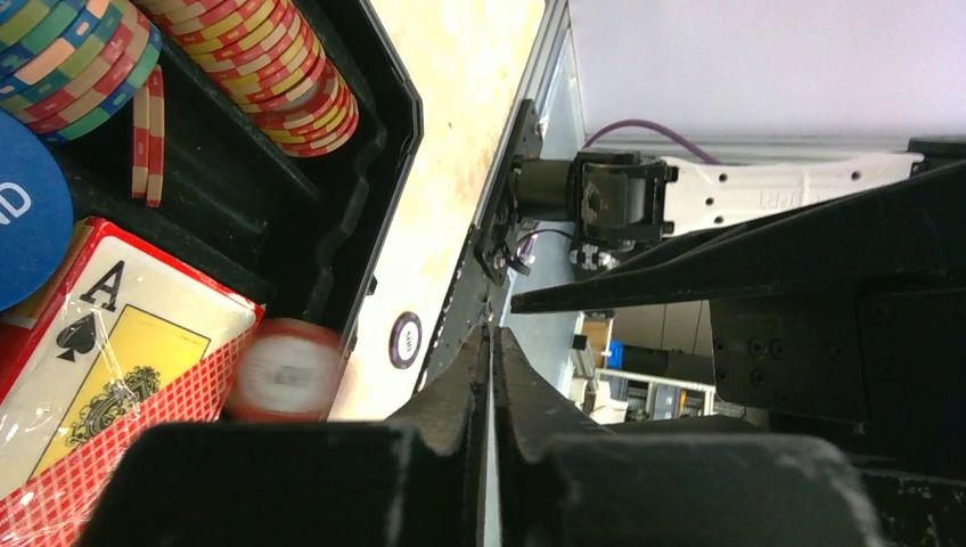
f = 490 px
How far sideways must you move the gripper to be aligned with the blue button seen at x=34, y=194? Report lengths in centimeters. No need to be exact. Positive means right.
-10
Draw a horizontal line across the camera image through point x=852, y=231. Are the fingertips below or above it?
below
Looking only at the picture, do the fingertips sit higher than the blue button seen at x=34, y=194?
no
